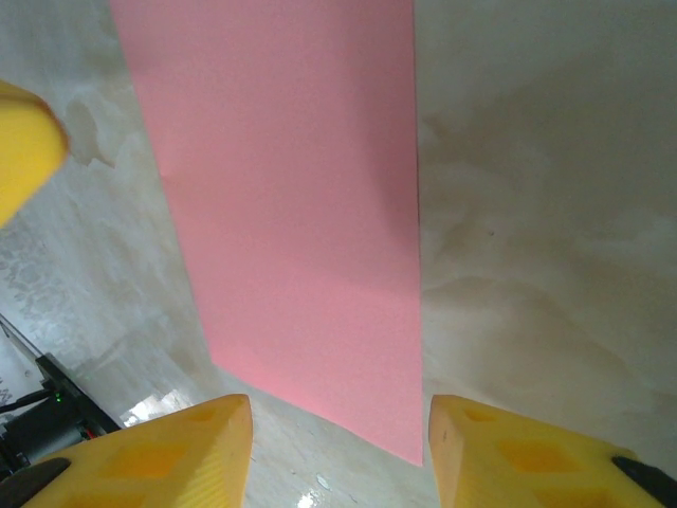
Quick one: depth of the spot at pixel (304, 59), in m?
0.089 m.
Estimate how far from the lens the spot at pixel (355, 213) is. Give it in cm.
9.8 cm.
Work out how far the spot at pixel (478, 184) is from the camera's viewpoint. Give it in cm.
7.7 cm.
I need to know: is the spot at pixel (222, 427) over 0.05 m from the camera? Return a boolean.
True
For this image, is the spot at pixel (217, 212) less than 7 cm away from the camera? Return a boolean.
False
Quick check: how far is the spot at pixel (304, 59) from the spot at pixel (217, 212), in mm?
62 mm.
